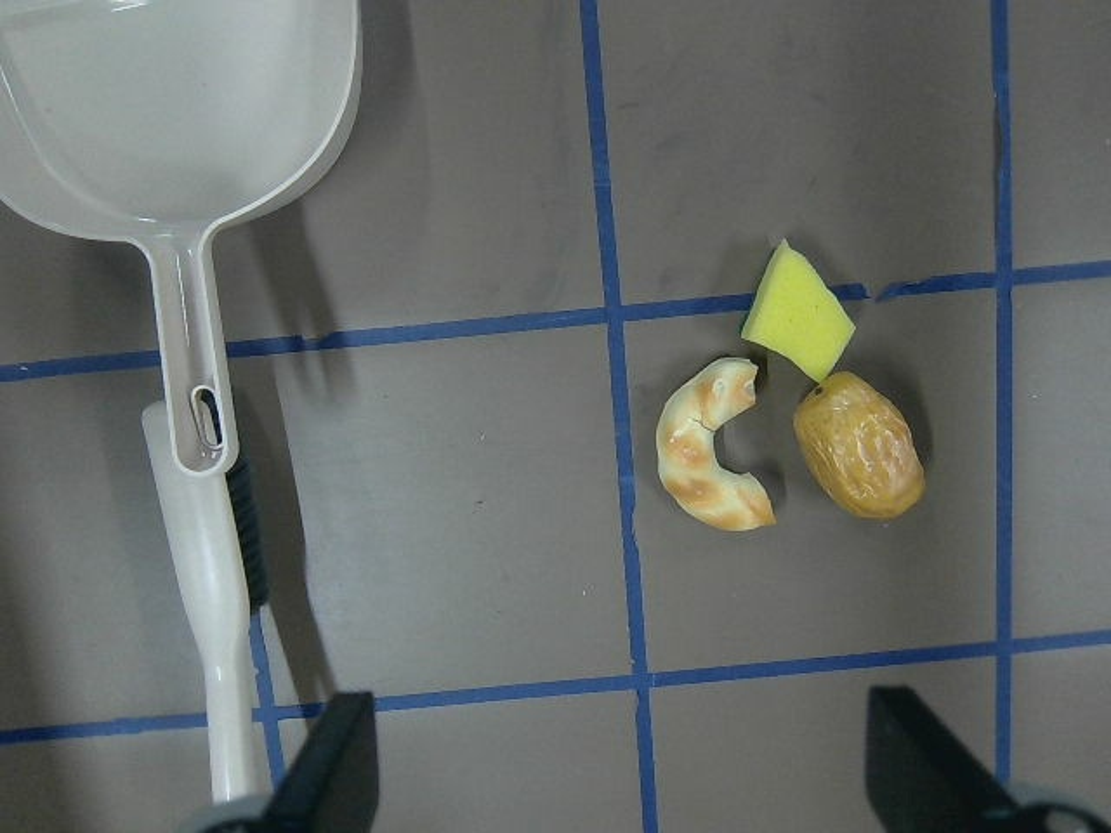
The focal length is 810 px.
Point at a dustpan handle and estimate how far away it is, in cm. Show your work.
Position in the image: (186, 308)
Endpoints: (176, 236), (207, 475)
Size in the image = sqrt((207 - 176)^2 + (475 - 236)^2) = 241 px
Physical size: about 12.6 cm
Distance from the camera = focal length * physical size / size in the image = 810 * 12.6 / 241 = 42.3 cm
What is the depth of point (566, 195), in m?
0.476
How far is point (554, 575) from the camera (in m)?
0.514
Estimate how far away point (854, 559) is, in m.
0.515
